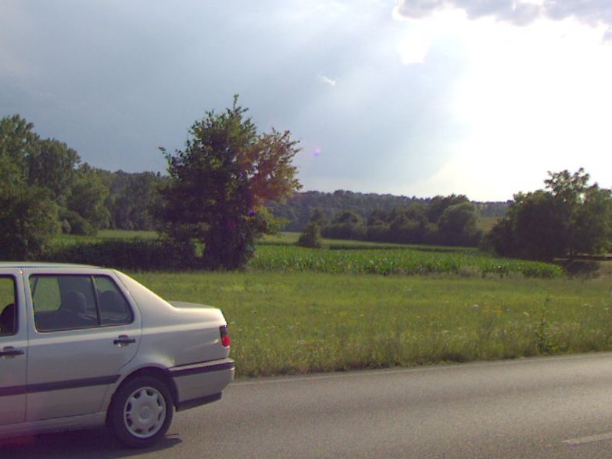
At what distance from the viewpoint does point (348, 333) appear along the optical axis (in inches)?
518

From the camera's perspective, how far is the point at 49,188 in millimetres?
38301

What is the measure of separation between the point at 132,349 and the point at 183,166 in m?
38.3

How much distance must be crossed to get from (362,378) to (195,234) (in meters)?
33.4

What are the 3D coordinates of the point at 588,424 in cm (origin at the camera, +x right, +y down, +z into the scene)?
(263, 178, 774)

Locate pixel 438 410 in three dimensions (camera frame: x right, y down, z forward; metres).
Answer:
(1.32, 1.80, 8.18)

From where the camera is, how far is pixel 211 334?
6418 mm

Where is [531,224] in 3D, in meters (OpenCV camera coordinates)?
(21.12, -0.38, 78.48)

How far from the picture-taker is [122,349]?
5.77m

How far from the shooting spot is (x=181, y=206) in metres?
42.0

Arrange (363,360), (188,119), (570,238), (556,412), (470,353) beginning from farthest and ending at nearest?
(570,238)
(188,119)
(470,353)
(363,360)
(556,412)

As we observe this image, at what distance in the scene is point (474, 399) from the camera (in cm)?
867

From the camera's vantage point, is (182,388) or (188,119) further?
(188,119)

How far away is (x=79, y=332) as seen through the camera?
5.60 metres

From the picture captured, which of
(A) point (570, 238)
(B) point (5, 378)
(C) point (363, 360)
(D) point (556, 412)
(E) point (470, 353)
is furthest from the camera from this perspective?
(A) point (570, 238)

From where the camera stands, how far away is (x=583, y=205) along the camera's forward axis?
82.5 metres

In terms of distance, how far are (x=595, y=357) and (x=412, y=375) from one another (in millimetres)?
4499

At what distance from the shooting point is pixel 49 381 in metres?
5.37

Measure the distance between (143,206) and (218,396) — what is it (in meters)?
39.7

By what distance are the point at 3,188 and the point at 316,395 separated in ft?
109

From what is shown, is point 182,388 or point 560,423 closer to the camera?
point 182,388

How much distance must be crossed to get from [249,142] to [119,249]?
947cm

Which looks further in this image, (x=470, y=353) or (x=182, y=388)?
(x=470, y=353)
